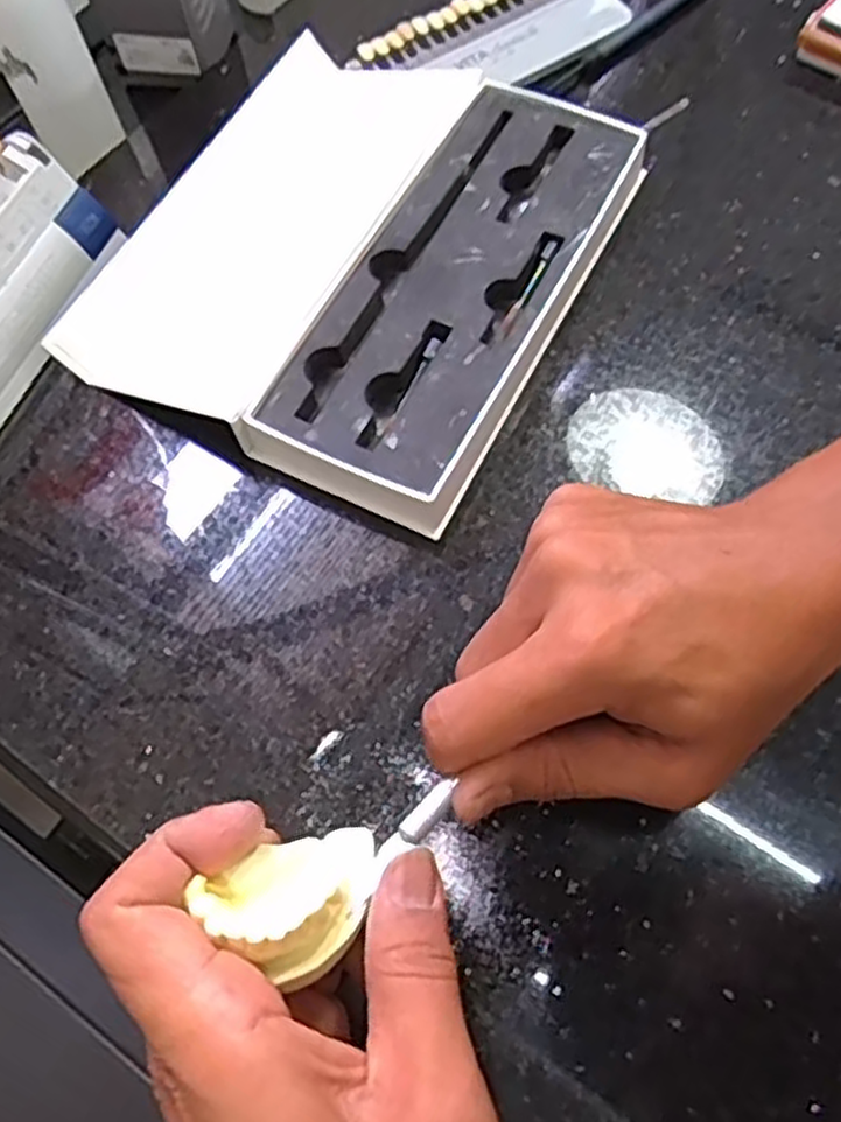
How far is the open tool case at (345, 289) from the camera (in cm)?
36.9
